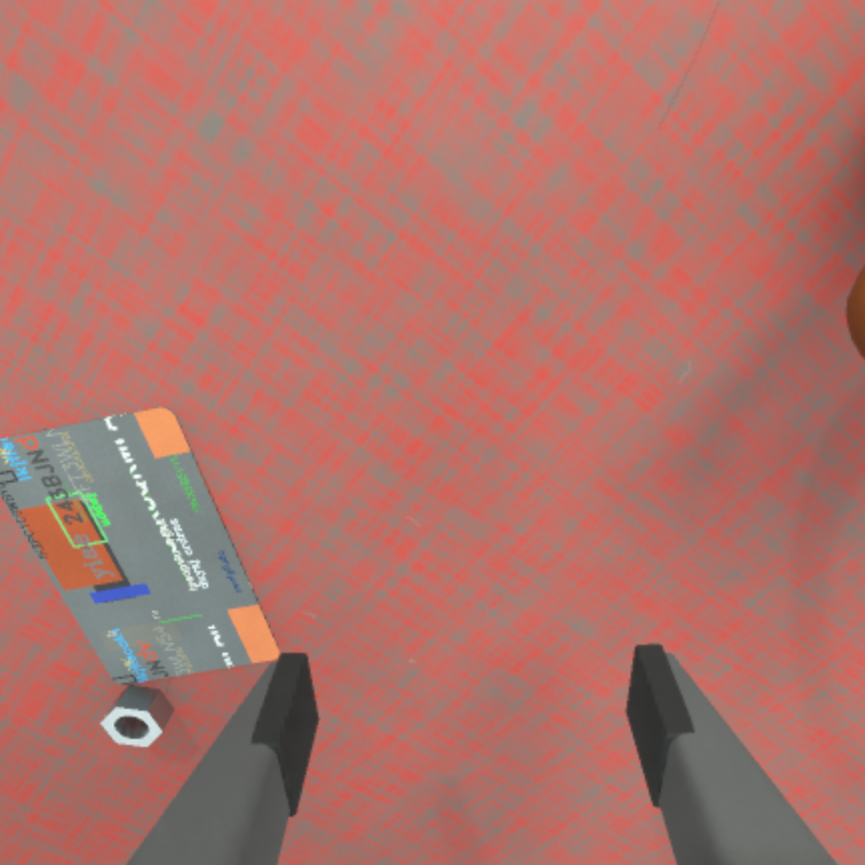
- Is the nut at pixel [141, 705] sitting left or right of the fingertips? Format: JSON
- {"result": "left"}
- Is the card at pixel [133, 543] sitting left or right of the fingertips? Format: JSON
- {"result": "left"}
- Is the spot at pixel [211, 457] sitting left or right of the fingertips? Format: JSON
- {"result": "left"}
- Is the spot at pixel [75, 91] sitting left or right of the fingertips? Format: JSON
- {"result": "left"}
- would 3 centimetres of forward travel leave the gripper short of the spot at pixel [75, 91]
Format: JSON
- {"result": true}
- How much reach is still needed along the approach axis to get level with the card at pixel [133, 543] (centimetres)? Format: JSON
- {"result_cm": 4.6}
